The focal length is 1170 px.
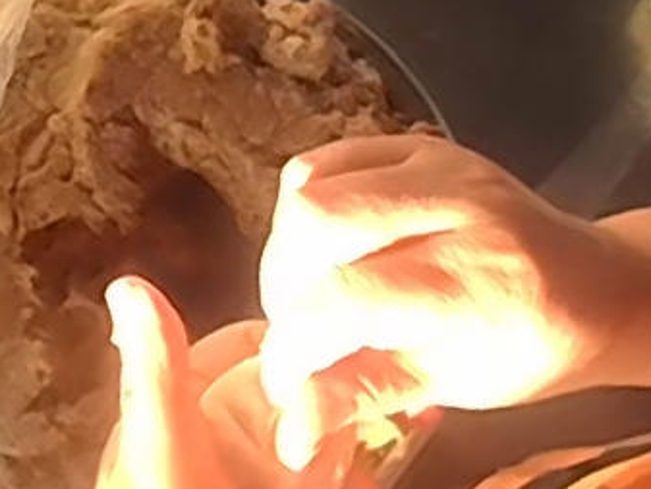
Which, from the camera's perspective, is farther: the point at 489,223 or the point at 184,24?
the point at 184,24

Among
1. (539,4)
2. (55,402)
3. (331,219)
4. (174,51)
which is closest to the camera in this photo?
(331,219)

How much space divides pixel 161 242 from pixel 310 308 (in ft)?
0.802

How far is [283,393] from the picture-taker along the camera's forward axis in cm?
31.0

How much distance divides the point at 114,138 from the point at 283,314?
0.210m

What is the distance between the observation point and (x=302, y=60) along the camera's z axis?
1.661ft

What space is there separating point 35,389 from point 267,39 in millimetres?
181

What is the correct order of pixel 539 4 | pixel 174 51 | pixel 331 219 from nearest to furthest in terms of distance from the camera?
pixel 331 219 → pixel 174 51 → pixel 539 4

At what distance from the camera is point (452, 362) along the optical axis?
1.005ft

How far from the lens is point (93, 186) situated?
48.3 cm

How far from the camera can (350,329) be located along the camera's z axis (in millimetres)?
298

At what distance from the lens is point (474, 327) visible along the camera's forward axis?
297 millimetres

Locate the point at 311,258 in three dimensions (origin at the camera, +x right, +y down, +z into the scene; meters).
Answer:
(-0.004, 0.003, 0.298)

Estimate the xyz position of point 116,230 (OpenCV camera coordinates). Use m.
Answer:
(-0.088, -0.005, 0.488)

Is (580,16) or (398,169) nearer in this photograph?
(398,169)

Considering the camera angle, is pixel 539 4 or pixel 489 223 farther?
pixel 539 4

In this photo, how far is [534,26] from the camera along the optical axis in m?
0.674

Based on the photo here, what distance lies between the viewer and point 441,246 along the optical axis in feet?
0.978

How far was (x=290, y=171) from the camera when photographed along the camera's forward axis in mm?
313

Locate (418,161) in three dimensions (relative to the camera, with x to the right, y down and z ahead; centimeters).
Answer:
(2.4, -2.2, 31.1)

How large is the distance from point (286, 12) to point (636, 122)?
9.73 inches

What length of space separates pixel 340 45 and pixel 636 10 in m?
0.248

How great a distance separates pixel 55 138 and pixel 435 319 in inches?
9.67
